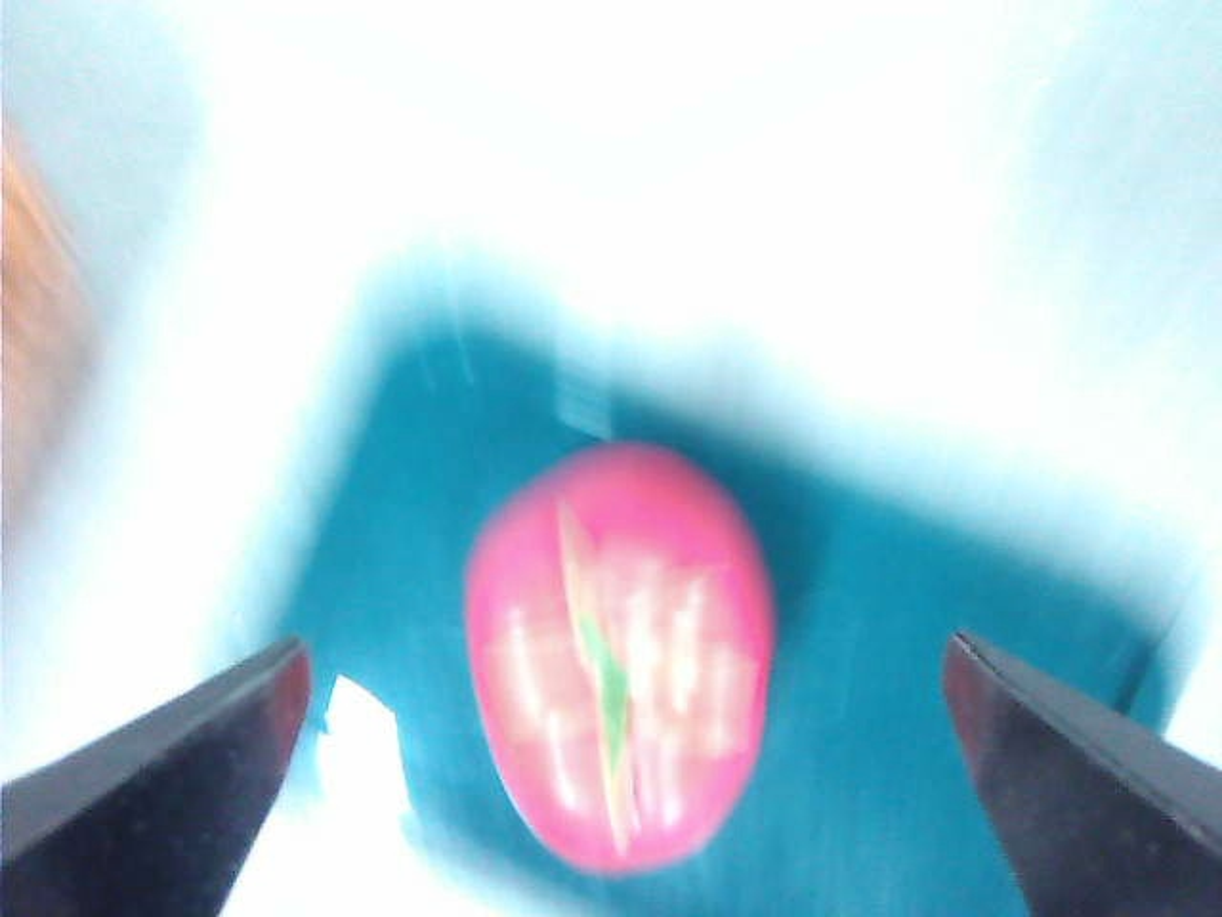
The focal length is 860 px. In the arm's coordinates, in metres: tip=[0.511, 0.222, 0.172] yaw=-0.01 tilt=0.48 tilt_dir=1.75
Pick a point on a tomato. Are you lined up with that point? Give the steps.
Tomato: at (623, 652)
Spot straight below the gripper: (660, 619)
Gap right in the image ≈ -0.008 m
Gap up in the image ≈ -0.007 m
Image right, in the arm's axes = (cos(yaw), sin(yaw)) = (cos(-0.01), sin(-0.01)) = (1.000, -0.010)
Image up, in the arm's axes = (-sin(yaw), cos(yaw)) = (0.010, 1.000)
Move = gap right × image right + gap up × image up = -0.008 × (1.000, -0.010) + (-0.007) × (0.010, 1.000) = (-0.008, -0.007) m
Target = tip + move = (0.511, 0.222) + (-0.008, -0.007) = (0.503, 0.215) m
Distance to move = √((-0.008)² + (-0.007)²) = 0.011 m
Lined up (within 0.02 m)? 0.011 < 0.02, so yes
